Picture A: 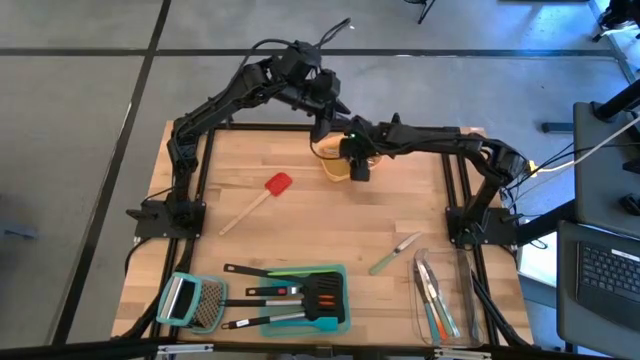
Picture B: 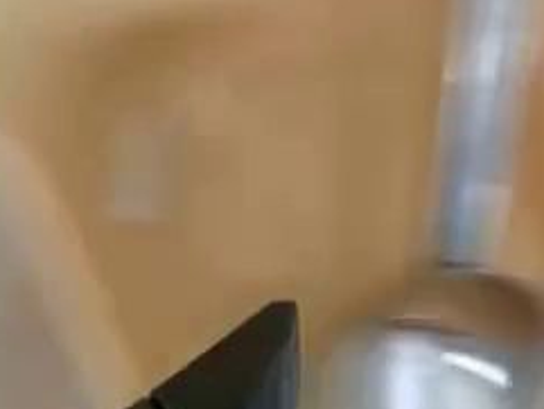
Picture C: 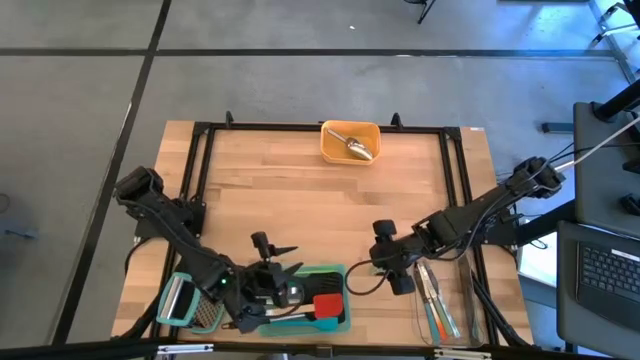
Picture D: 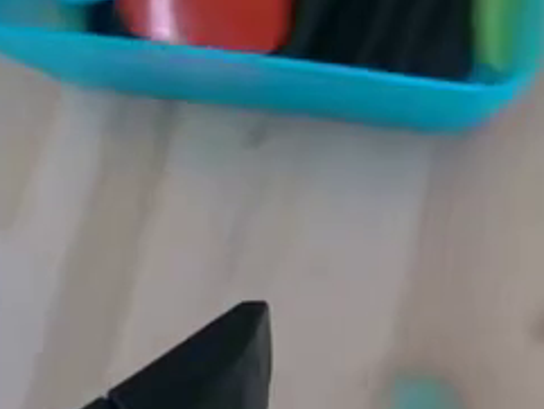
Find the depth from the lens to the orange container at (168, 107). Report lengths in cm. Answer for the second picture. 20.0
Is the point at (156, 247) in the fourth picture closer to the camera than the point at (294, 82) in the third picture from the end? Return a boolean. False
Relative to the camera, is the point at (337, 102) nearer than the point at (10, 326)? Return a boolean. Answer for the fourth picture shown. True
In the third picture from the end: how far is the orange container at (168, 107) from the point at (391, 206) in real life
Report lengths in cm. 6.6
